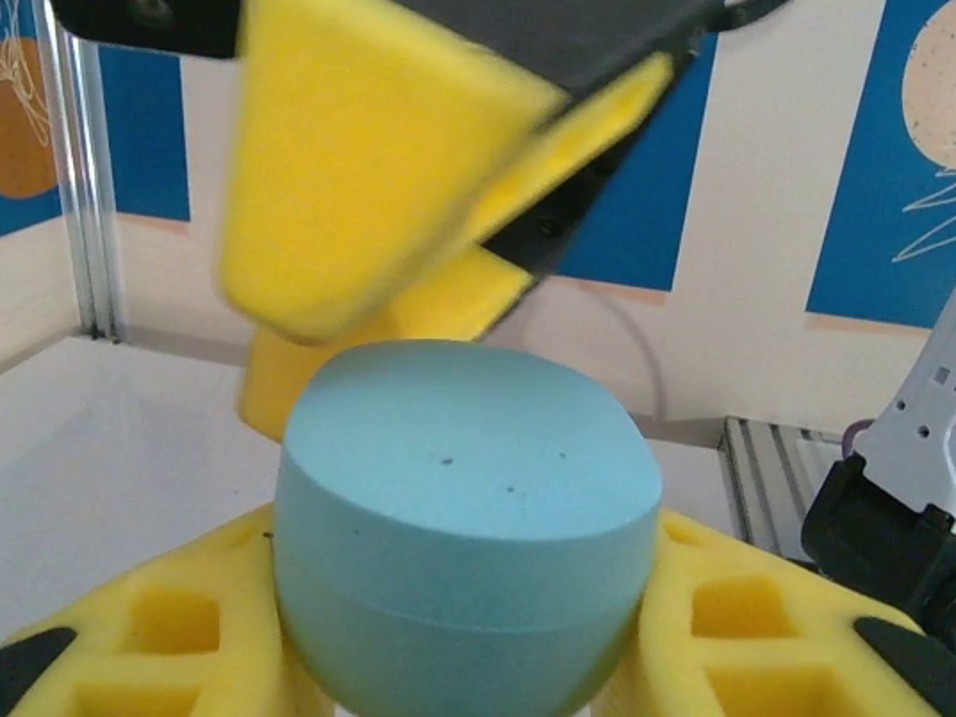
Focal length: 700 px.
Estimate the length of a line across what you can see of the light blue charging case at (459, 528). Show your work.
Real size ≈ 3.8 cm
Edge pixels: (275, 528), (655, 528)
Size in the image = 655 − 275 = 380 px
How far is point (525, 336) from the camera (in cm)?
74.0
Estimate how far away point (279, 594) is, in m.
0.071
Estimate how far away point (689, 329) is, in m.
0.695
